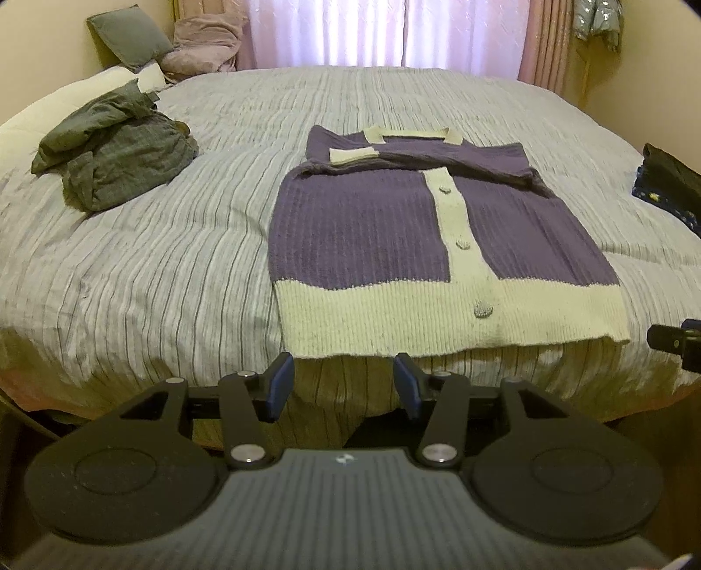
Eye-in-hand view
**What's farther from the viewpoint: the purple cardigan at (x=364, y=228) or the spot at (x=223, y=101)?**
spot at (x=223, y=101)

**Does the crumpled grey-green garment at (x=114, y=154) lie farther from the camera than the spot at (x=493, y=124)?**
no

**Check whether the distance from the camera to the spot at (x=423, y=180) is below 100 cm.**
yes

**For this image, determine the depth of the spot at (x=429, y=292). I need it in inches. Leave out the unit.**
11.0

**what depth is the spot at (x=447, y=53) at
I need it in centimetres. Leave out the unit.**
158.4

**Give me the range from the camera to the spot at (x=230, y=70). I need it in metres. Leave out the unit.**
1.490

